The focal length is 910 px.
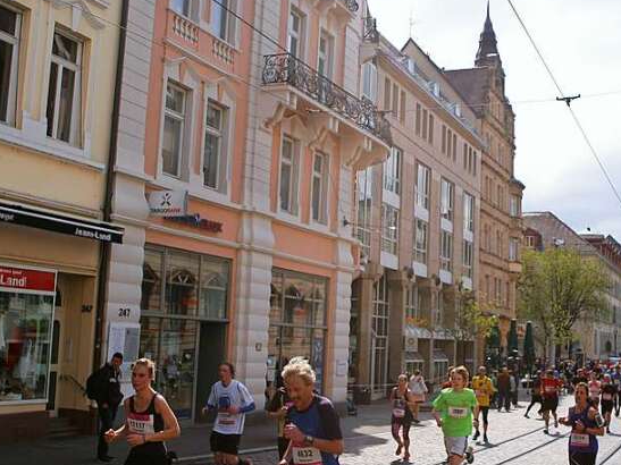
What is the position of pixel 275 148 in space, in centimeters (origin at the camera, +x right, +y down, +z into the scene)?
(-95, -231, 2474)

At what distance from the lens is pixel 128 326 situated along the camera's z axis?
61.0 feet

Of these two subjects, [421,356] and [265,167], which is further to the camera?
[421,356]

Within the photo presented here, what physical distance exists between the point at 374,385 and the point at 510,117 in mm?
31707

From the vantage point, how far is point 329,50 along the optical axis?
2843cm

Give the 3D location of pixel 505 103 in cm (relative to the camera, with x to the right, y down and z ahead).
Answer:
(1371, -904, 6271)

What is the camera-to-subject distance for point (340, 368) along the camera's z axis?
2822cm

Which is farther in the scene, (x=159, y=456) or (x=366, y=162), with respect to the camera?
(x=366, y=162)

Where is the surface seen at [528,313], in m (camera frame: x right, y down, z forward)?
(16.46, 6.13, 67.58)

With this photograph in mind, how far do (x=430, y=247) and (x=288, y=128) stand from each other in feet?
69.7

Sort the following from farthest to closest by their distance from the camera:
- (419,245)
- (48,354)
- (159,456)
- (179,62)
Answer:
(419,245), (179,62), (48,354), (159,456)

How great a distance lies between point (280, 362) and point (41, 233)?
33.6 ft

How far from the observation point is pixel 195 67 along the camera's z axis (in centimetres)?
2143

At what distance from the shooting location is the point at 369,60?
34.7 meters

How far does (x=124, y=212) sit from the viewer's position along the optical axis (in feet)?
61.2

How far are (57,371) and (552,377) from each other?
44.1 ft

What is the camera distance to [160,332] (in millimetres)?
20516

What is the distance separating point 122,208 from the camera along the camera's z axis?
61.1 ft

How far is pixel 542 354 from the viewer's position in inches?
2935

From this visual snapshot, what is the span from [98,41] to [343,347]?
1370cm

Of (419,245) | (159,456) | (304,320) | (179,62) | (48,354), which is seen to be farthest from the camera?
(419,245)

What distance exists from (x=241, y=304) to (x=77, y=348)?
18.6 feet
